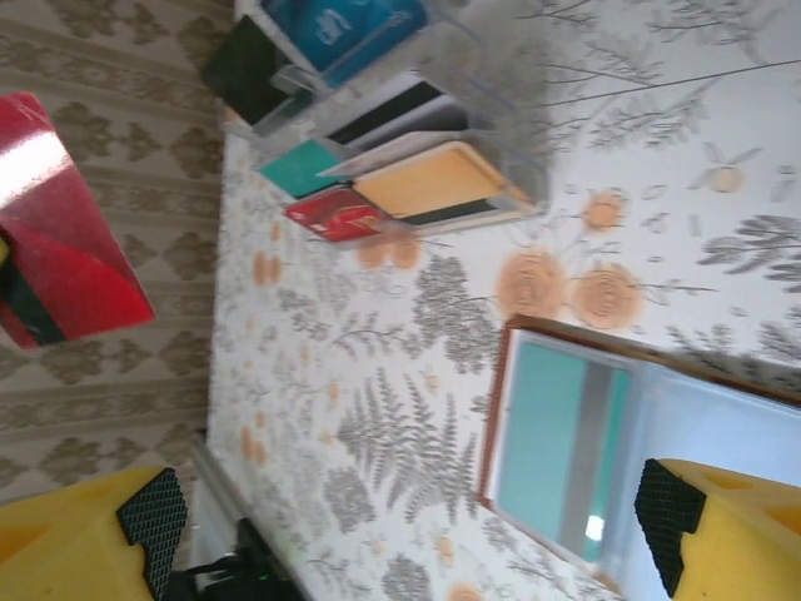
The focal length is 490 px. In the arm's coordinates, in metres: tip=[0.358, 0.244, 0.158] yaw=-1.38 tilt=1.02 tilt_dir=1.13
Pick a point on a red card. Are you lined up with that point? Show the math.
Red card: at (56, 244)
Where the gripper would land if it went straight down: (702, 414)
Offset right in the image ≈ -0.124 m
Offset up in the image ≈ 0.063 m
Image right, in the arm's axes = (cos(yaw), sin(yaw)) = (cos(-1.38), sin(-1.38)) = (0.190, -0.982)
Image up, in the arm's axes = (-sin(yaw), cos(yaw)) = (0.982, 0.190)
Move = offset right × image right + offset up × image up = -0.124 × (0.190, -0.982) + 0.063 × (0.982, 0.190) = (0.038, 0.134) m
Target = tip + move = (0.358, 0.244) + (0.038, 0.134) = (0.396, 0.378) m
Distance to move = √(0.038² + 0.134²) = 0.139 m
Lined up (within 0.02 m)? 0.139 ≥ 0.02, so no
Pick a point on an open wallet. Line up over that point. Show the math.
Open wallet: at (551, 438)
Where the gripper would land if it went straight down: (702, 414)
Offset right in the image ≈ -0.067 m
Offset up in the image ≈ -0.018 m
Image right, in the arm's axes = (cos(yaw), sin(yaw)) = (cos(-1.38), sin(-1.38)) = (0.190, -0.982)
Image up, in the arm's axes = (-sin(yaw), cos(yaw)) = (0.982, 0.190)
Move = offset right × image right + offset up × image up = -0.067 × (0.190, -0.982) + (-0.018) × (0.982, 0.190) = (-0.030, 0.062) m
Target = tip + move = (0.358, 0.244) + (-0.030, 0.062) = (0.328, 0.306) m
Distance to move = √((-0.030)² + 0.062²) = 0.069 m
Lined up to begin with (within 0.02 m)? 0.069 ≥ 0.02, so no
